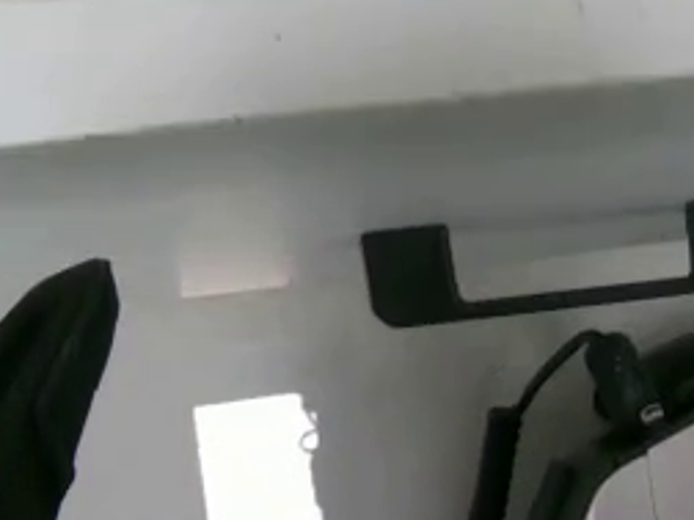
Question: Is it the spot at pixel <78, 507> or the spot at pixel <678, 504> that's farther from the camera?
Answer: The spot at pixel <78, 507>.

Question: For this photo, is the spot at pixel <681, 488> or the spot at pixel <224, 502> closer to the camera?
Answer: The spot at pixel <681, 488>.

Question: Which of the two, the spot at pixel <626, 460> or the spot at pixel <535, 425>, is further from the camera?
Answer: The spot at pixel <535, 425>.

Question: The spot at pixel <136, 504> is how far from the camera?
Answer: About 61.4 centimetres.

